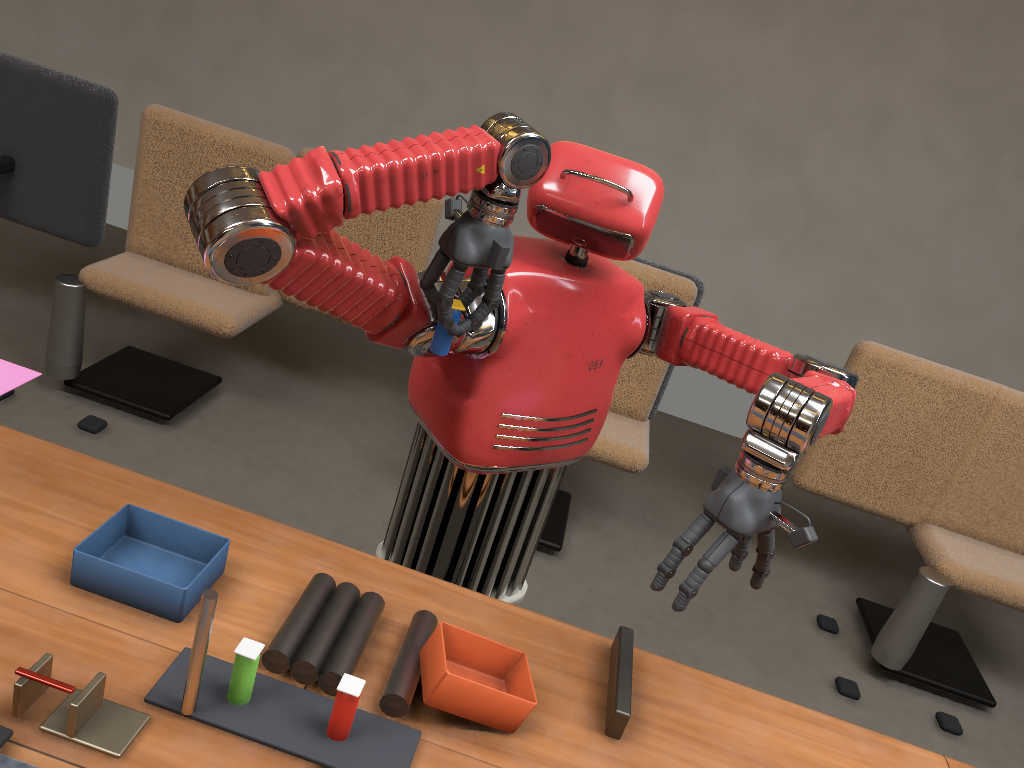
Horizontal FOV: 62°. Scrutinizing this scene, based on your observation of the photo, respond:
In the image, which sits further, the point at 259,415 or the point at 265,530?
the point at 259,415

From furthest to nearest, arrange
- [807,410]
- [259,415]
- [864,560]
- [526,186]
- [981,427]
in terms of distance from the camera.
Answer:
[864,560] > [259,415] > [981,427] > [526,186] > [807,410]

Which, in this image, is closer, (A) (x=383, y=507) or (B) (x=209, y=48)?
(A) (x=383, y=507)

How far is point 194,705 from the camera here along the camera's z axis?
3.021ft

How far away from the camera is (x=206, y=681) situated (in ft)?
3.183

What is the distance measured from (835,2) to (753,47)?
45.1 centimetres

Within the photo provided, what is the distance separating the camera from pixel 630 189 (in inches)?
46.69

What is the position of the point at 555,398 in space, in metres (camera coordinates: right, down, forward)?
(0.069, 0.023, 1.347)

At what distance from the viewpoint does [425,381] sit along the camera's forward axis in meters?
1.368

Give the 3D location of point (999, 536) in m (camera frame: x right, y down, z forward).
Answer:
(1.572, 0.492, 2.733)

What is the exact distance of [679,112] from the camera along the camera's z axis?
4.735 meters

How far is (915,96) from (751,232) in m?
1.080

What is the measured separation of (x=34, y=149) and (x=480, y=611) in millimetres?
2445

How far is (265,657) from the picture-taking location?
1013 millimetres

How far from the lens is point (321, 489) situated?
2745 mm

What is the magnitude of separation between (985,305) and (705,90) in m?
2.018

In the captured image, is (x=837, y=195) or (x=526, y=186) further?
(x=837, y=195)

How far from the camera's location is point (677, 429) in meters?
4.098

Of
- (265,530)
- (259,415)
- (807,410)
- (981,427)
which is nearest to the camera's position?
(807,410)

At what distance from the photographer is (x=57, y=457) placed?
4.184 ft

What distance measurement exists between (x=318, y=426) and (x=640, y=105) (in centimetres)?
277.5

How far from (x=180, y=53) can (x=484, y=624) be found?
488.0 centimetres

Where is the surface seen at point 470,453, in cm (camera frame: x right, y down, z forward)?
(-6.5, 10.9, 132.9)
